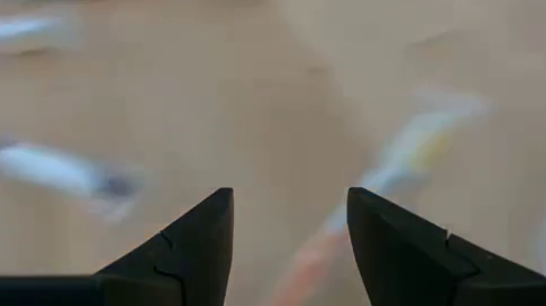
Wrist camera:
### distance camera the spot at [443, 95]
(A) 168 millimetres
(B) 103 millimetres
A

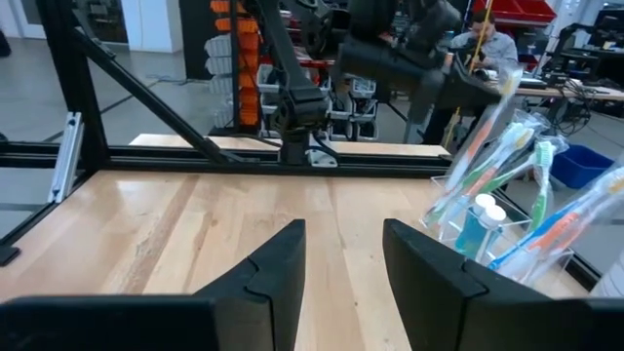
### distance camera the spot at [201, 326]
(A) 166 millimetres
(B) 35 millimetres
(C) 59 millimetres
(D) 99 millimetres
B

